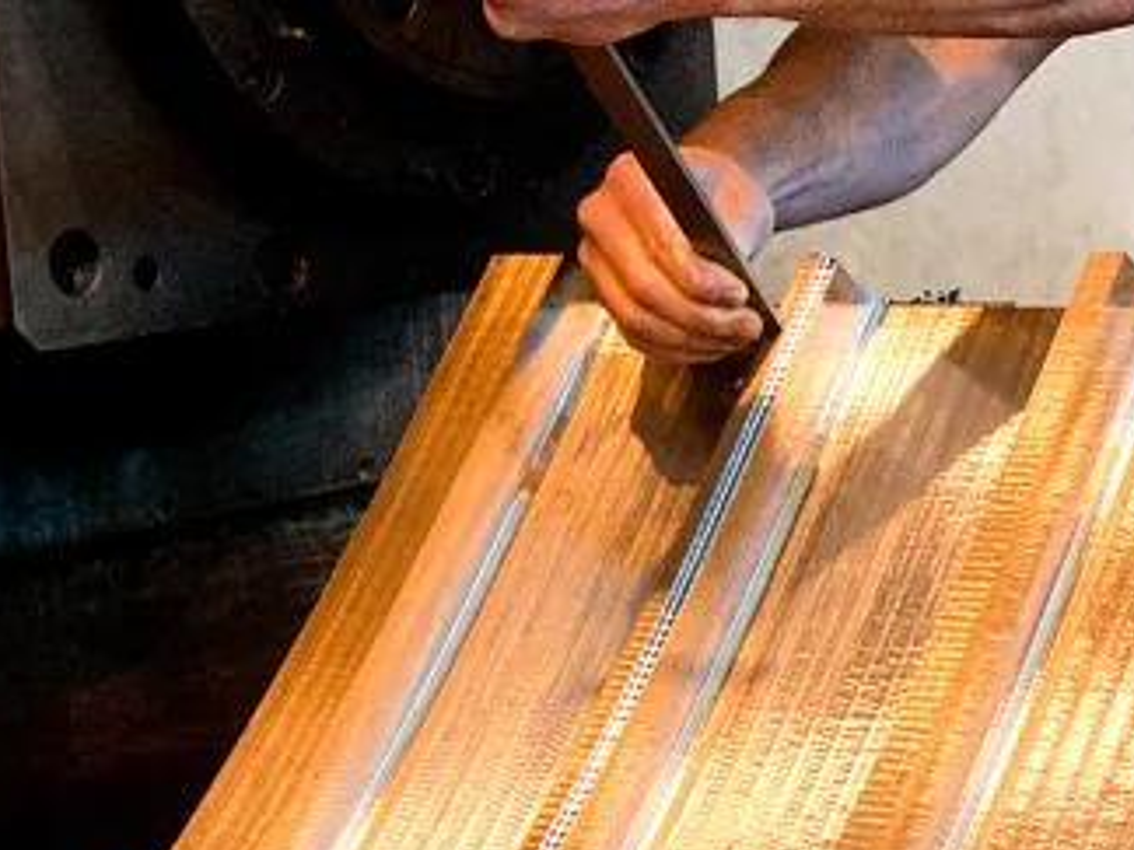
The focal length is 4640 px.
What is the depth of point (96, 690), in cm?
288.0
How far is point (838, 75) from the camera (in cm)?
259.6
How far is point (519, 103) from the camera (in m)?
2.88
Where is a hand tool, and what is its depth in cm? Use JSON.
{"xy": [670, 169], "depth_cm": 230.9}
